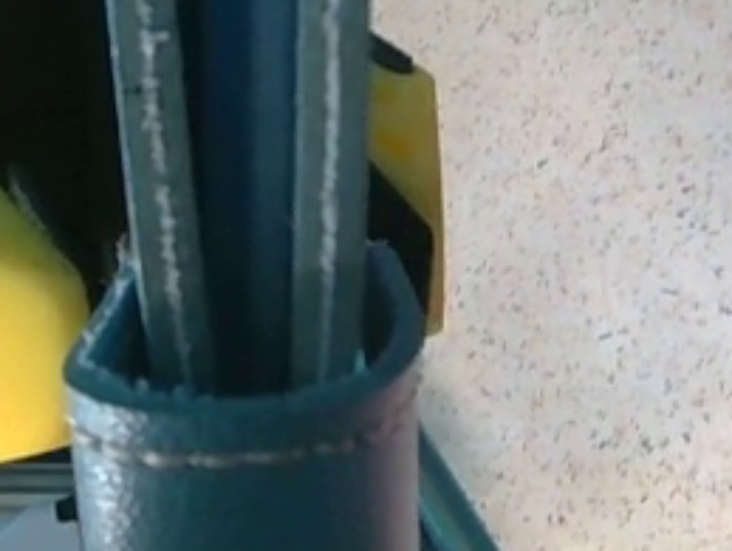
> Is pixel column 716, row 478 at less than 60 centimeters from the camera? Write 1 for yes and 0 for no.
1
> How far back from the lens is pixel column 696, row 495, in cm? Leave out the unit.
37.7
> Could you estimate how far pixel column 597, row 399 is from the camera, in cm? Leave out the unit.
41.9
